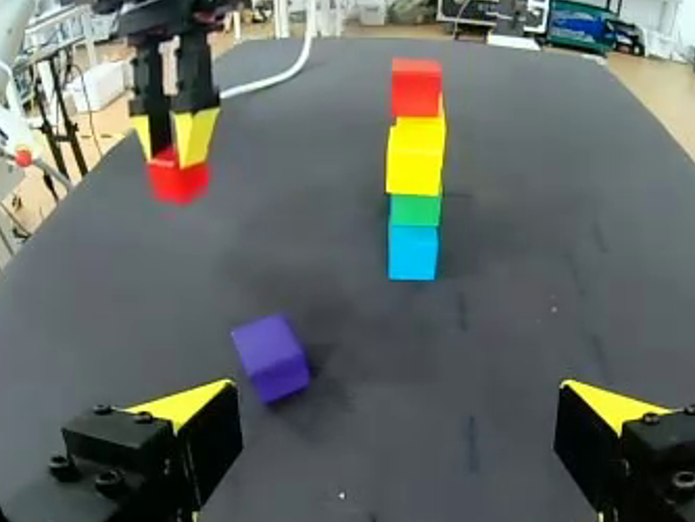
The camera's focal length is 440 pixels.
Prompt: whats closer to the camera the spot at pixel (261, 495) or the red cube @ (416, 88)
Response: The spot at pixel (261, 495).

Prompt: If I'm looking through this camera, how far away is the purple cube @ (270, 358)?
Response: 206 mm.

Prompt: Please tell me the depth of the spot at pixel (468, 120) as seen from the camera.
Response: 451 mm.

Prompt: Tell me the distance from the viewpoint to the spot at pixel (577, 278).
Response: 268 mm.

